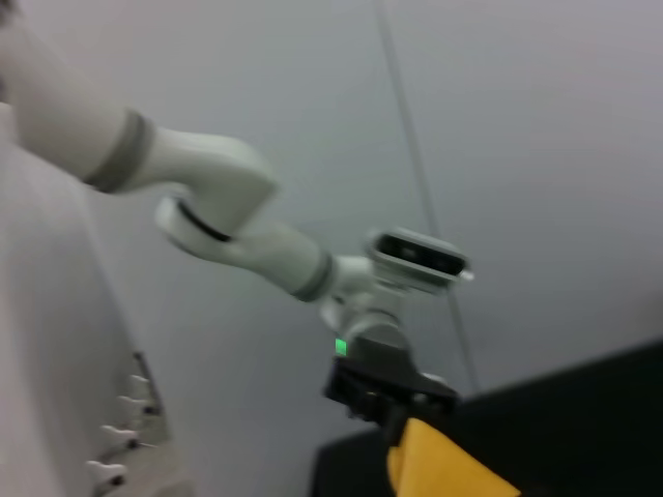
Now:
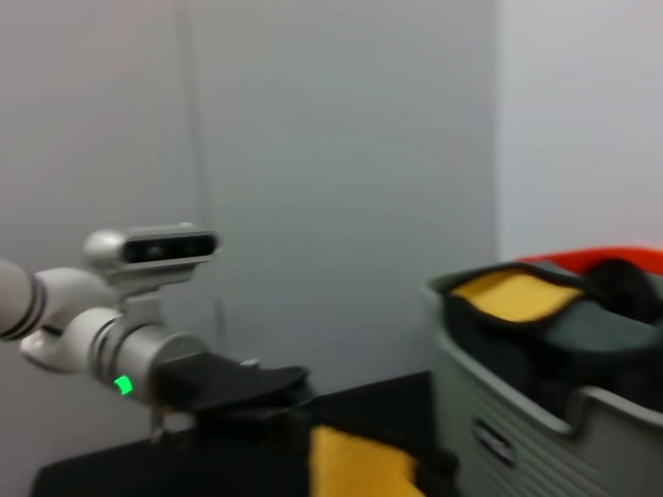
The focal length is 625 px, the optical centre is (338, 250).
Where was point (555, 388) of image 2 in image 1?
out of view
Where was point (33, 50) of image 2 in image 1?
[267, 92]
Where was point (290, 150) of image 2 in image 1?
[499, 134]
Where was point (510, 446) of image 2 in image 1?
out of view
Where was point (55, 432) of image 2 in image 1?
[328, 418]
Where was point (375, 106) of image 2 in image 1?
[579, 72]
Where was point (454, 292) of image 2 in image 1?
out of view
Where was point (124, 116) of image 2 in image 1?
[347, 133]
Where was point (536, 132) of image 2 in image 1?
out of view
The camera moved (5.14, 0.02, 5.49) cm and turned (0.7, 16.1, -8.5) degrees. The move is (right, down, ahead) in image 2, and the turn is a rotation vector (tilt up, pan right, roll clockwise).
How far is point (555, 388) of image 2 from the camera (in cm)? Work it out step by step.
In image 1: out of view, so can't triangulate
Estimated depth ≈ 43.3 cm
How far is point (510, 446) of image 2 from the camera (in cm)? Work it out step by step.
In image 1: out of view, so can't triangulate
Estimated depth ≈ 45.5 cm
